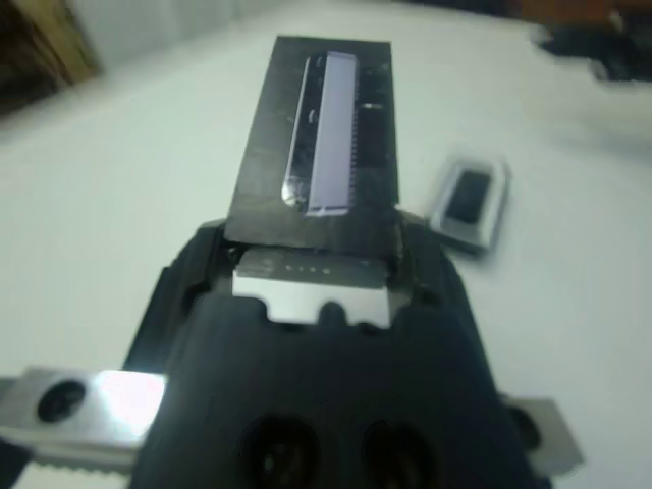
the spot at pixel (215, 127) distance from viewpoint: 0.475 m
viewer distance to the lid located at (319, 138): 0.109 m
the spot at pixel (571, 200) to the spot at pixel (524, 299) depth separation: 0.068 m
